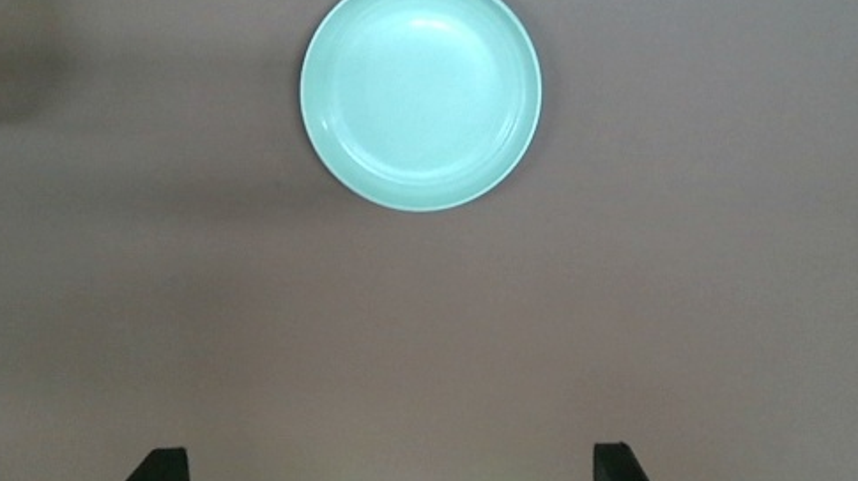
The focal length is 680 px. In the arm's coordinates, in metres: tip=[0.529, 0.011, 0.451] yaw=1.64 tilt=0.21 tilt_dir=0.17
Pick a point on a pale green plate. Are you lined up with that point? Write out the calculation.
Pale green plate: at (420, 82)
Where the gripper would land: (418, 94)
Offset right in the image ≈ 0.002 m
Offset up in the image ≈ 0.010 m
Image right, in the arm's axes = (cos(yaw), sin(yaw)) = (cos(1.64), sin(1.64)) = (-0.069, 0.998)
Image up, in the arm's axes = (-sin(yaw), cos(yaw)) = (-0.998, -0.069)
Move = offset right × image right + offset up × image up = 0.002 × (-0.069, 0.998) + 0.010 × (-0.998, -0.069) = (-0.010, 0.001) m
New position = tip + move = (0.529, 0.011) + (-0.010, 0.001) = (0.519, 0.012) m
Length of the move = √((-0.010)² + 0.001²) = 0.010 m
Lined up (within 0.02 m)? 0.010 < 0.02, so yes
